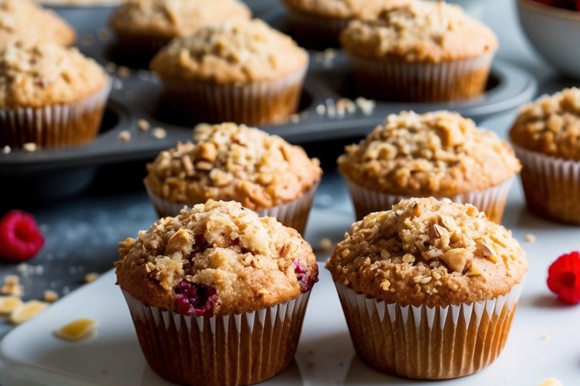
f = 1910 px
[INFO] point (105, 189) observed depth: 93.7 centimetres
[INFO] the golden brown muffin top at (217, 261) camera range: 73.8 centimetres
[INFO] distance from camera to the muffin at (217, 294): 73.4 centimetres
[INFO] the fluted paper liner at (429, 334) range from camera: 74.1 centimetres
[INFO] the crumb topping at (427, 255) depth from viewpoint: 74.9 centimetres
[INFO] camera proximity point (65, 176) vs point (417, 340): point (417, 340)
